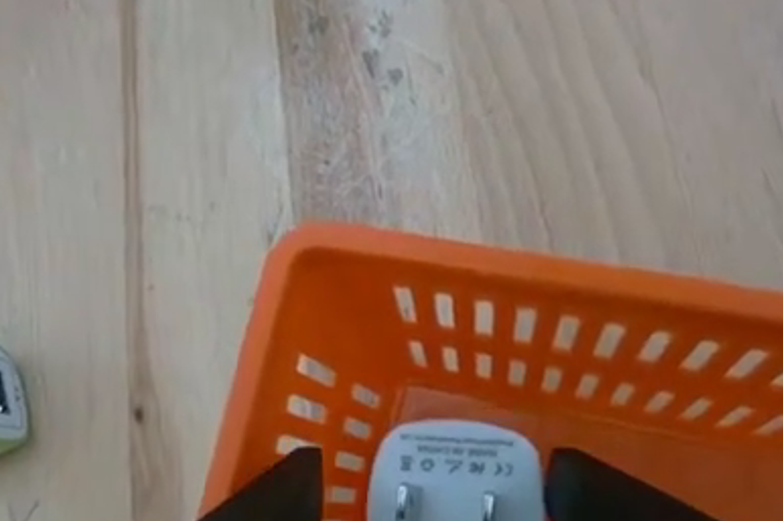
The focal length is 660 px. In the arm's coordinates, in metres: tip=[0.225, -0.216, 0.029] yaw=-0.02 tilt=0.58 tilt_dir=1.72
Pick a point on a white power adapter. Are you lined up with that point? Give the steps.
White power adapter: pixel (455, 489)
Where the gripper would land: (433, 471)
Error right in the picture ≈ 0.003 m
Error up in the picture ≈ -0.004 m
Picture right, in the arm's axes = (cos(yaw), sin(yaw)) = (cos(-0.02), sin(-0.02)) = (1.000, -0.020)
Picture up, in the arm's axes = (-sin(yaw), cos(yaw)) = (0.020, 1.000)
Move = error right × picture right + error up × picture up = 0.003 × (1.000, -0.020) + (-0.004) × (0.020, 1.000) = (0.003, -0.004) m
New position = tip + move = (0.225, -0.216) + (0.003, -0.004) = (0.228, -0.220) m
Length of the move = √(0.003² + (-0.004)²) = 0.005 m
Lined up (within 0.02 m)? 0.005 < 0.02, so yes
